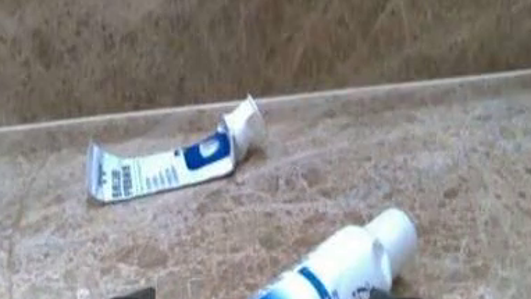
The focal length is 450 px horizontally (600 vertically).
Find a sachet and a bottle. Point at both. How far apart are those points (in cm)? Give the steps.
Sachet: pixel (170, 166), depth ≈ 37.2 cm
Bottle: pixel (310, 295), depth ≈ 20.8 cm
Gap in the image plane ≈ 9.9 cm
Depth gap = 37.2 − 20.8 = 16.4 cm
Total distance = √(gap in the image plane² + depth gap²) = √(9.9² + 16.4²) = 19.2 cm
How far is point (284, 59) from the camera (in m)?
0.459
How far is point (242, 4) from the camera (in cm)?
43.7
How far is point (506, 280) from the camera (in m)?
0.268
